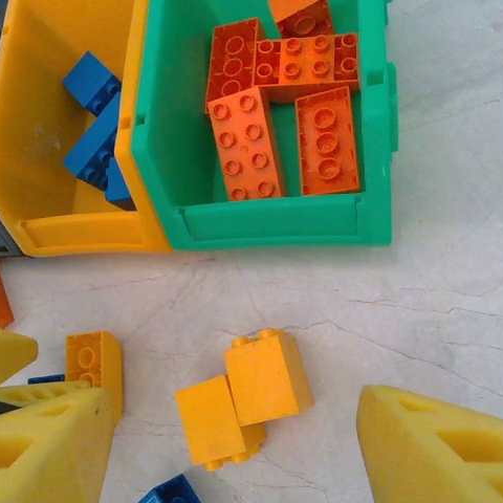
vertical offset of the green container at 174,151 from the tool axis in the gripper's frame? Use centimeters. Roughly is fine.
=> up 2
Is the yellow lego at 218,440 positioned less than 6 cm from the arm's fingertips? Return a boolean.
=> False
Tell me the sideways offset of the green container relative to the end effector. Use centimeters. Roughly is fine.
=> left 3
How far left or right of the fingertips is the yellow-orange bin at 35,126? Use centimeters. Roughly is fine.
=> left 14
Guess how far the green container is from the lens. Use centimeters. Roughly is fine.
=> 23
